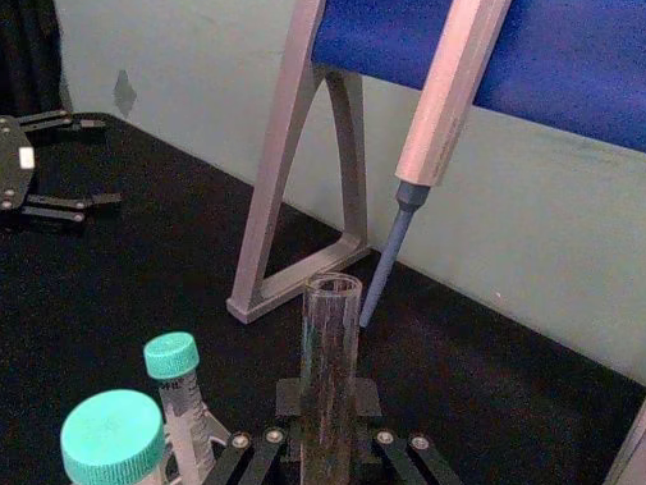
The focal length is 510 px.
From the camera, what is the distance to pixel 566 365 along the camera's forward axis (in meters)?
0.405

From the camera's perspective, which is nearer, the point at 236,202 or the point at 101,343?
the point at 101,343

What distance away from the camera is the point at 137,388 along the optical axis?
348mm

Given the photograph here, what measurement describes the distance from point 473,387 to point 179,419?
237 millimetres

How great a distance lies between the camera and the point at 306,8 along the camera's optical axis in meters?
0.330

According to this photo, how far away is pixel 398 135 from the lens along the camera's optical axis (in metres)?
0.468

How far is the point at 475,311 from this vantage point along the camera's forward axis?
0.452 m

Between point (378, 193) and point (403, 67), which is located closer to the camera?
point (403, 67)

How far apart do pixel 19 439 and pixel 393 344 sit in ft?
0.881

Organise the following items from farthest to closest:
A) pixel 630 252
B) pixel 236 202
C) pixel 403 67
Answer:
pixel 236 202, pixel 630 252, pixel 403 67

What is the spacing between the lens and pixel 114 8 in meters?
0.706

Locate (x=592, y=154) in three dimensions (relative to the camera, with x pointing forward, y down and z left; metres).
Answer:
(0.366, -0.064, -0.193)

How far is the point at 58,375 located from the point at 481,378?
0.310m

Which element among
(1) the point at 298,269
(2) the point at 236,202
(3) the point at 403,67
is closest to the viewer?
(3) the point at 403,67

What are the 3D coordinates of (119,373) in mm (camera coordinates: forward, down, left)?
(359, 94, 147)

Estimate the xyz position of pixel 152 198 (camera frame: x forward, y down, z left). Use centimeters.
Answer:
(58.4, -5.1, 20.0)

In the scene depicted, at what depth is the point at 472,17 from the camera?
0.786 ft

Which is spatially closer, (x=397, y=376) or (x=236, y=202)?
(x=397, y=376)

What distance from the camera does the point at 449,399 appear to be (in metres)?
0.365

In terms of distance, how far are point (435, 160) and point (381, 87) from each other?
21.8cm

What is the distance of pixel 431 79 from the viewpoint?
0.256m

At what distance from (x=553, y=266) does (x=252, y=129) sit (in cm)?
36.4

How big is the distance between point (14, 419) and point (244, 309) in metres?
0.174
